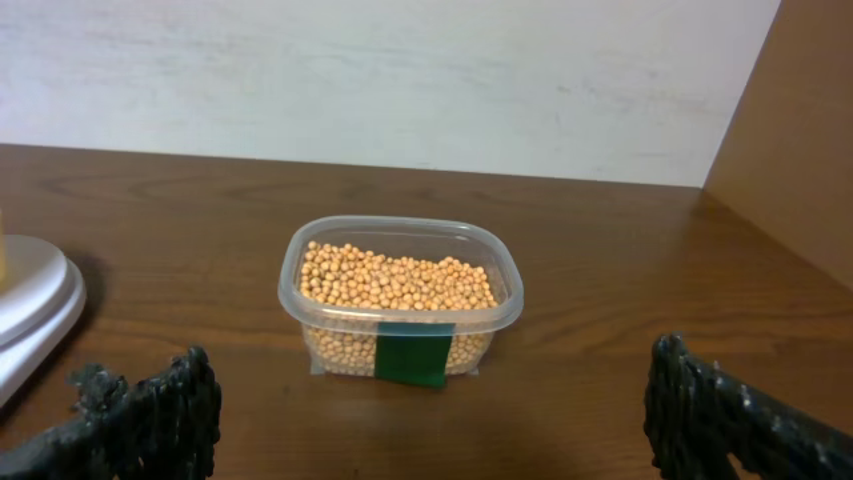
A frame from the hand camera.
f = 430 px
remaining stroke from the fingertips to the green label: 0.146 metres
remaining stroke from the fingertips to the scale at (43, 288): 0.174 metres
lateral correction for the green label: left by 0.006 metres
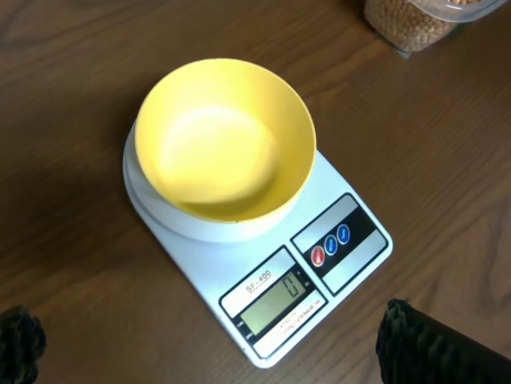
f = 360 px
remaining stroke from the fingertips to the scale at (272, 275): 0.150 metres
remaining stroke from the fingertips to the pale yellow round bowl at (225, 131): 0.210 metres
lateral correction for the scale: right by 0.046 metres
